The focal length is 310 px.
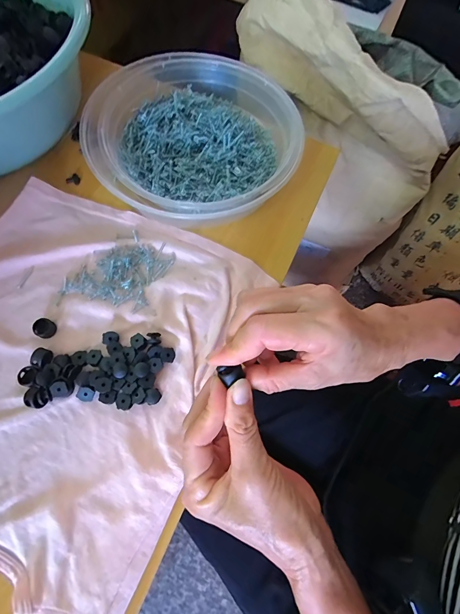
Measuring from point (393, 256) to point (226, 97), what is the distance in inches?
22.81

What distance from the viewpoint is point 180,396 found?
0.876 ft

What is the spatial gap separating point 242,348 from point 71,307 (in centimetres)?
18.5

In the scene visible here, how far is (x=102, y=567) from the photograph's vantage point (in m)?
0.217

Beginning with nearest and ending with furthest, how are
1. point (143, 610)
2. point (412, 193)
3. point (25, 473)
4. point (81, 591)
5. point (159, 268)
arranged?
point (81, 591)
point (25, 473)
point (159, 268)
point (412, 193)
point (143, 610)

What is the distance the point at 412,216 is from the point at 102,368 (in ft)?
2.412

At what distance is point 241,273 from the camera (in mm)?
319

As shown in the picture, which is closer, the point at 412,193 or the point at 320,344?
the point at 320,344

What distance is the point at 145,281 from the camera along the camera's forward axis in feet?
1.009

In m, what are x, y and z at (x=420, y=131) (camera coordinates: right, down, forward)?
(0.240, -0.221, 0.411)

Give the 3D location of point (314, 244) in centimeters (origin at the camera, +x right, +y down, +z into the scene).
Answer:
(17.0, -12.5, 64.4)

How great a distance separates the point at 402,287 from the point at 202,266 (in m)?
0.702

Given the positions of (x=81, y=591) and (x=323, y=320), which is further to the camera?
(x=81, y=591)

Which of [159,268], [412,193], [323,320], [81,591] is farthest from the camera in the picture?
[412,193]

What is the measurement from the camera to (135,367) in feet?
0.876

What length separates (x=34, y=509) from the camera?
0.229 m

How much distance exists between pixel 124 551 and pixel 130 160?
0.347 metres

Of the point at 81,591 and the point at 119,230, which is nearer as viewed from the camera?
the point at 81,591

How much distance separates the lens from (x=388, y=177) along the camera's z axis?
518mm

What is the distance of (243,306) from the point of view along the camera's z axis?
19.8cm

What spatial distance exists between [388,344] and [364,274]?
0.777m

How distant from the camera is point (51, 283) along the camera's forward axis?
0.973 ft

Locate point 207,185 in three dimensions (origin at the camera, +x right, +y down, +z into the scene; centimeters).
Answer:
(-2.5, -12.9, 34.1)
